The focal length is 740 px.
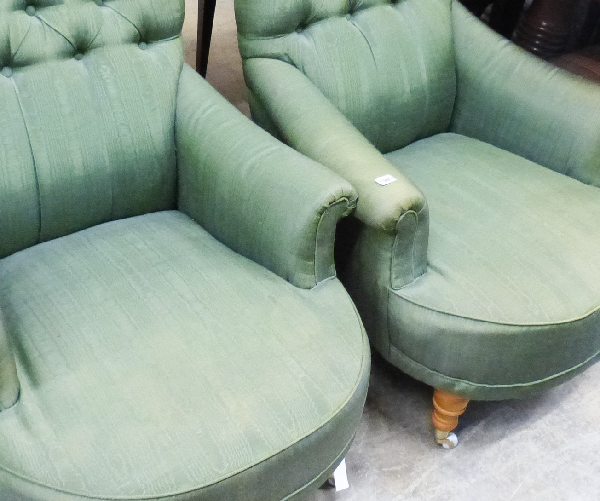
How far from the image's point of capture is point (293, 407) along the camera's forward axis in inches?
39.8

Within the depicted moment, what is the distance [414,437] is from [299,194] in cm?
59

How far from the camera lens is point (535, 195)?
4.76 feet

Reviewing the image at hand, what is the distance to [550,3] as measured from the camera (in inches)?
74.1

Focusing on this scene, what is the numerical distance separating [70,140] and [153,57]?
8.8 inches

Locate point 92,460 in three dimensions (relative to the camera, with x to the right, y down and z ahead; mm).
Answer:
(-257, 260, 906)

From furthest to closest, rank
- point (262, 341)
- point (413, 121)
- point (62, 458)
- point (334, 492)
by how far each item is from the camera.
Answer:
1. point (413, 121)
2. point (334, 492)
3. point (262, 341)
4. point (62, 458)

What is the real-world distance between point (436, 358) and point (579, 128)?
0.60 meters

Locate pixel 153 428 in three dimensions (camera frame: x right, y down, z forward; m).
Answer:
(-0.19, 0.23, 0.95)

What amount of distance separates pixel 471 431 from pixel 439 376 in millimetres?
277

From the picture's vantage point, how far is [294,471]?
1014 mm

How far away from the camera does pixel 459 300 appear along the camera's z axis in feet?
4.01

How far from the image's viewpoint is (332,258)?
1.20 m

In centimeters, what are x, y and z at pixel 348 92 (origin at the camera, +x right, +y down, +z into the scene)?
(10, -32, 148)

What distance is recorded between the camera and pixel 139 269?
3.82ft

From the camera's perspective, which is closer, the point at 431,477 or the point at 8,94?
the point at 8,94

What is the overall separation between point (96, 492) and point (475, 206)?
863mm

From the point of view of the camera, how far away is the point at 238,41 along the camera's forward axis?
1485mm

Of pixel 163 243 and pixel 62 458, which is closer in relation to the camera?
pixel 62 458

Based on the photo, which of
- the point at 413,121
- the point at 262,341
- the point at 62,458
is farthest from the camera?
the point at 413,121

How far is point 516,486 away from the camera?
55.3 inches

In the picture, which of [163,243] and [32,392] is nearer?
[32,392]

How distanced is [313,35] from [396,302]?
0.57m
